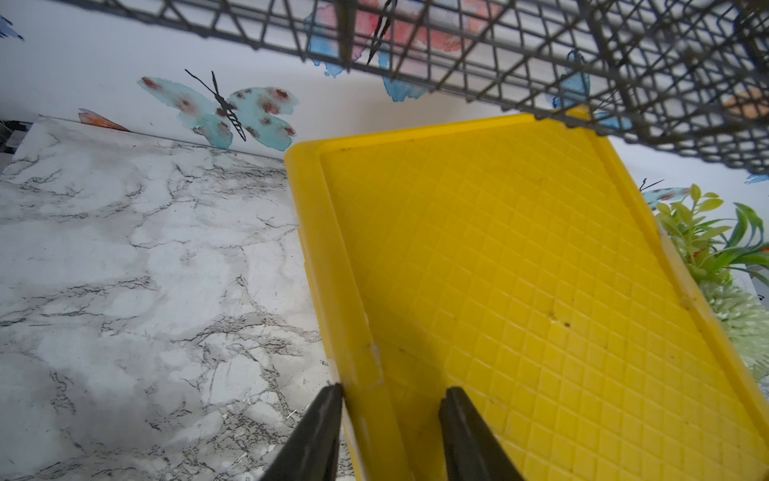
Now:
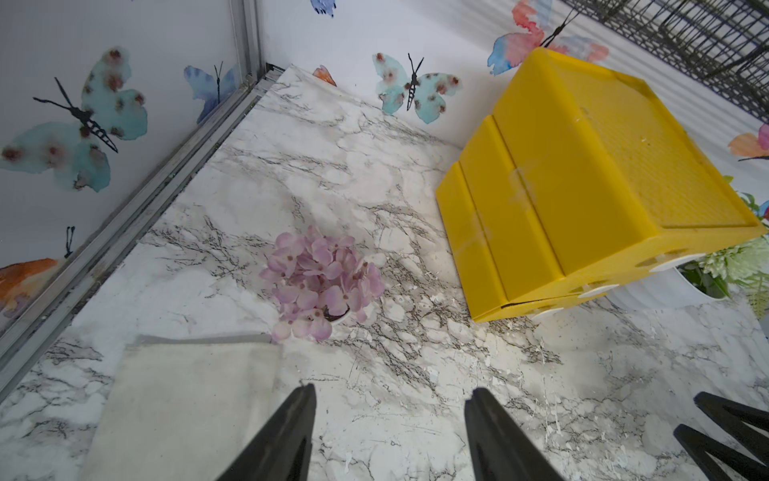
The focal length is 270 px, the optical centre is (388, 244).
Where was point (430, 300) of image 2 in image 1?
hidden
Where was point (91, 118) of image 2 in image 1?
out of view
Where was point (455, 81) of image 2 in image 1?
[283, 94]
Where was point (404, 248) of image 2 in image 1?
[252, 387]
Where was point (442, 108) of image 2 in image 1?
[289, 131]
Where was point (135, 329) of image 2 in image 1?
out of view
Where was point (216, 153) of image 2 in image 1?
out of view
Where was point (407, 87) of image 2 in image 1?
[222, 113]
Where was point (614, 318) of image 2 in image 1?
hidden
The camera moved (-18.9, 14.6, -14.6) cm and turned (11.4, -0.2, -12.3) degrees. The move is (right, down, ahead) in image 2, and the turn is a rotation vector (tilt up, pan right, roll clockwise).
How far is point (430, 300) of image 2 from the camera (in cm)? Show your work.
Match in image 1: hidden, so can't triangulate
Estimated depth: about 36.3 cm
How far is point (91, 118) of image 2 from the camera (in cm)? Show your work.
Match in image 1: out of view, so can't triangulate
Estimated depth: about 27.7 cm
